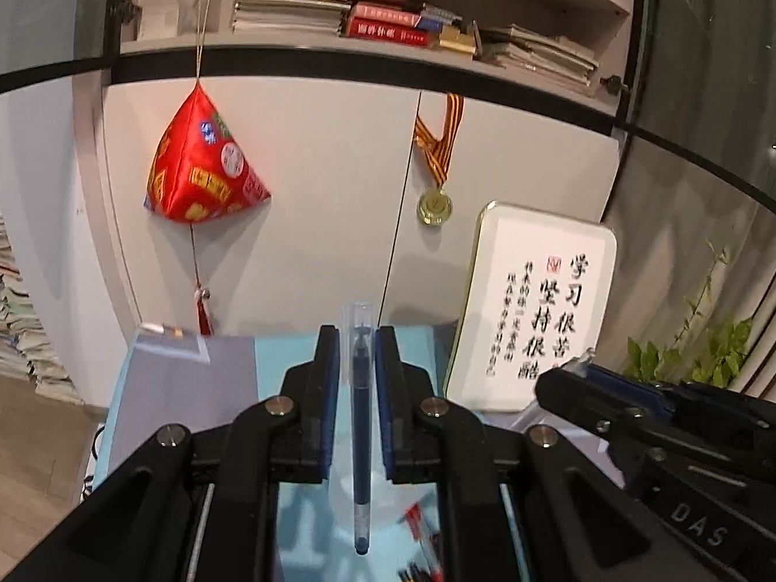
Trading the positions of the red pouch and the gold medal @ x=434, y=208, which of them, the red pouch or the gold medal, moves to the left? the gold medal
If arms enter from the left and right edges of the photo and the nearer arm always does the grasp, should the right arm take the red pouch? no
